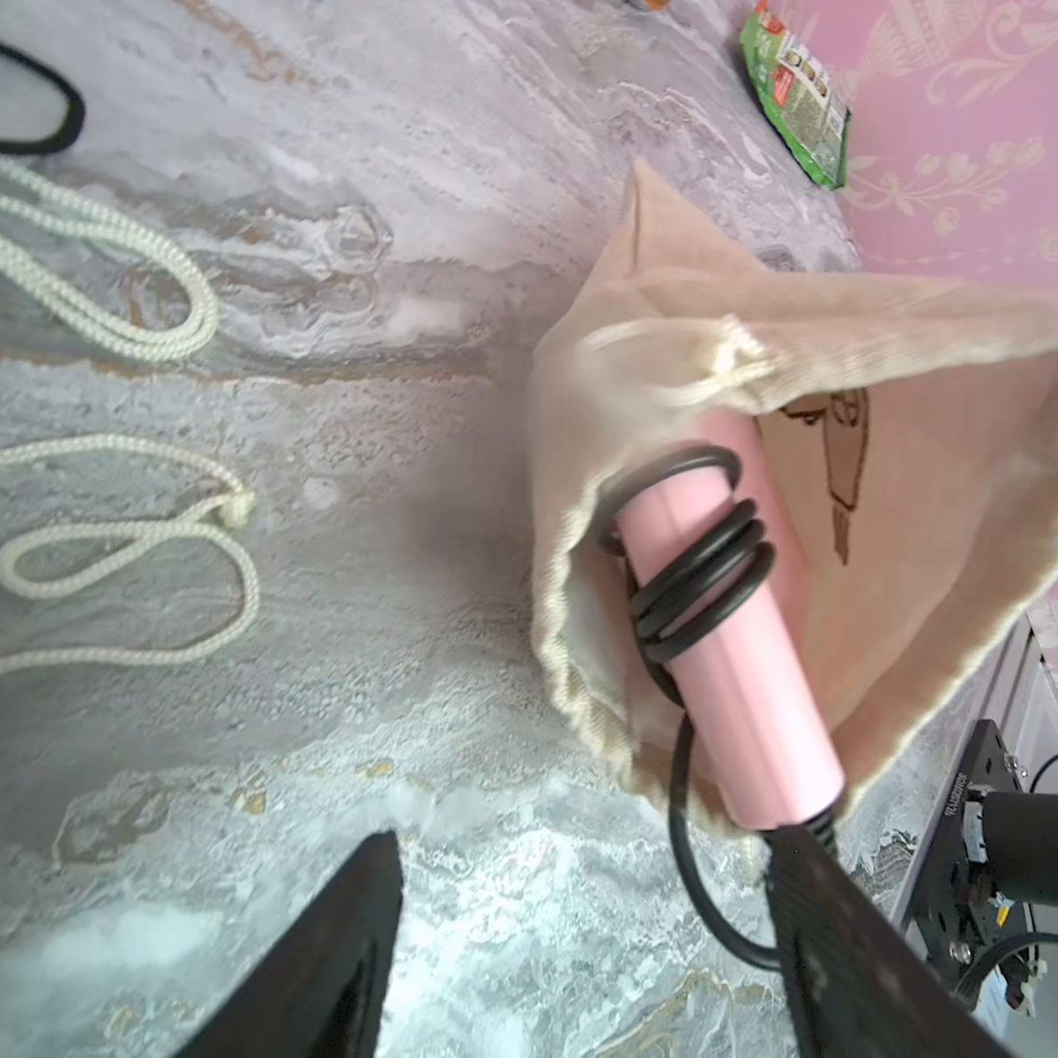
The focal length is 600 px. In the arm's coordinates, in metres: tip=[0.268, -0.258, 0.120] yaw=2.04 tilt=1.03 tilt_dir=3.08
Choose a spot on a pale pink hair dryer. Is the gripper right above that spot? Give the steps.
Pale pink hair dryer: at (718, 624)
Spot straight below the gripper: (348, 815)
Gap right in the picture ~ 0.041 m
Gap up in the picture ~ 0.041 m
Picture right, in the arm's axes = (cos(yaw), sin(yaw)) = (cos(2.04), sin(2.04)) = (-0.452, 0.892)
Picture up, in the arm's axes = (-sin(yaw), cos(yaw)) = (-0.892, -0.452)
Move = gap right * picture right + gap up * picture up = 0.041 * (-0.452, 0.892) + 0.041 * (-0.892, -0.452) = (-0.055, 0.018) m
Target = tip + move = (0.268, -0.258) + (-0.055, 0.018) = (0.213, -0.240) m
Distance to move = sqrt((-0.055)**2 + 0.018**2) = 0.058 m
Lined up (within 0.02 m)? 0.058 >= 0.02, so no
